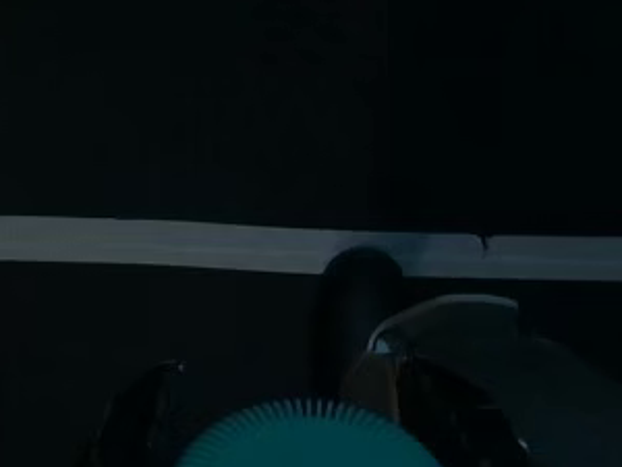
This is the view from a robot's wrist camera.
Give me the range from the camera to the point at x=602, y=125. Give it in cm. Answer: 60 cm
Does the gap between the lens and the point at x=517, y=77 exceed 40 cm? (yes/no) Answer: Yes
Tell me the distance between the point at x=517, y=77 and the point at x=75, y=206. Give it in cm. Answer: 32 cm
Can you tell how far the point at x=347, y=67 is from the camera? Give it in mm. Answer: 591 mm
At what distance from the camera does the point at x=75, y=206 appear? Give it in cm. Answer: 59 cm
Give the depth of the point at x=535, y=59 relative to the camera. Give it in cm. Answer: 60 cm
